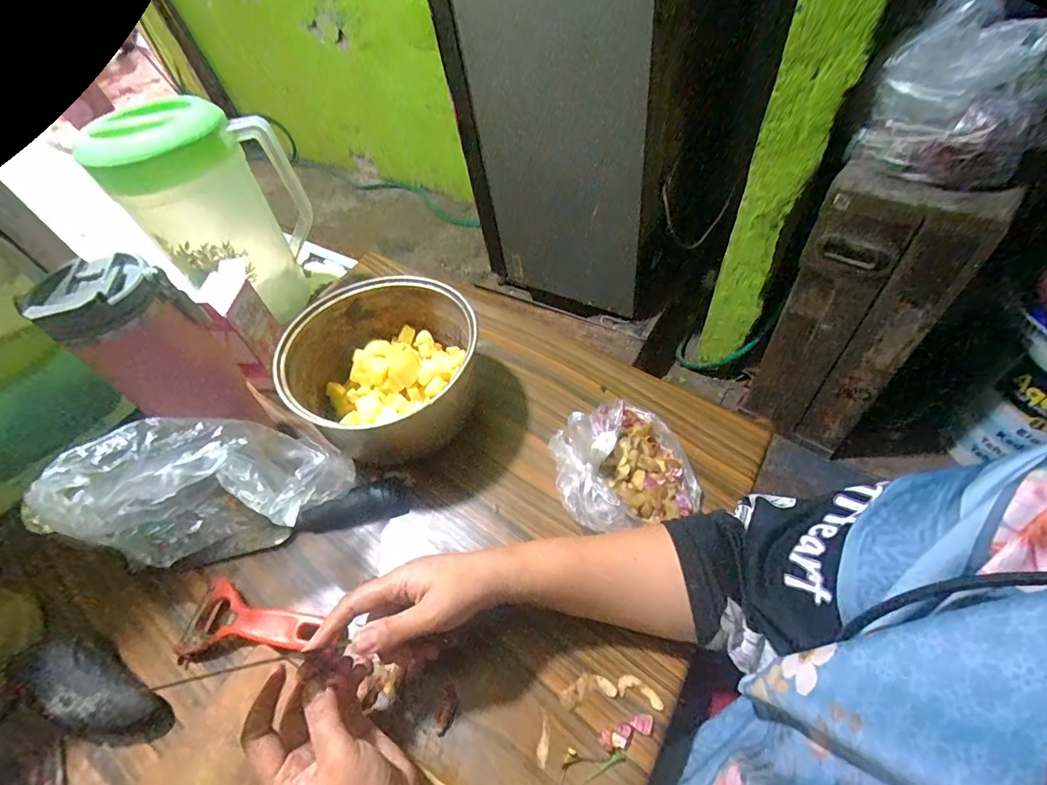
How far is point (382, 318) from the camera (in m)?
0.46
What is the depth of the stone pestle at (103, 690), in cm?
37.3
